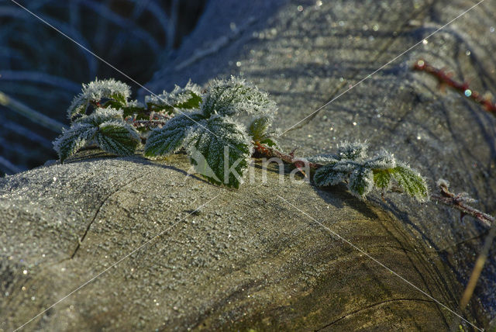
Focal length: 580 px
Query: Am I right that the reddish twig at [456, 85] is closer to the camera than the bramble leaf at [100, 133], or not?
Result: no
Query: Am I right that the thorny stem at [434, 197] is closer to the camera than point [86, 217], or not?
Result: no
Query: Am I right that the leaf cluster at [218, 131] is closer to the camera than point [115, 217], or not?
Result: no
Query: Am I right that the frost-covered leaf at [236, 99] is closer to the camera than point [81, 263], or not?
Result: no
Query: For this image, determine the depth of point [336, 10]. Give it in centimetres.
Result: Depth: 51 centimetres.
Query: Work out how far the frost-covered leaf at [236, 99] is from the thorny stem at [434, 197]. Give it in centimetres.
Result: Approximately 13 centimetres.
